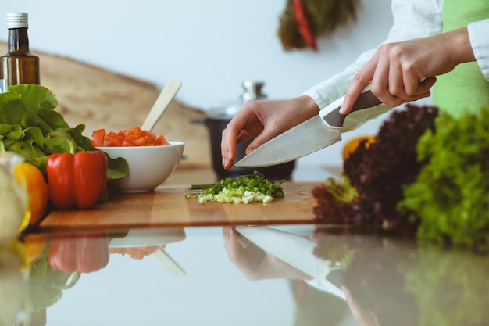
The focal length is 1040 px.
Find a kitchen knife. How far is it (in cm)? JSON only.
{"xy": [306, 134], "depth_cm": 159.0}
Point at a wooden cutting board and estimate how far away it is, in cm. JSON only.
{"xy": [185, 212], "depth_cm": 147.0}
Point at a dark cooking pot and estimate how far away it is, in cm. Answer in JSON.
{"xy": [236, 171], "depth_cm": 227.6}
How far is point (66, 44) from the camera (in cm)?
272.5
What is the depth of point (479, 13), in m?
1.753
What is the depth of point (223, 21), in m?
2.795
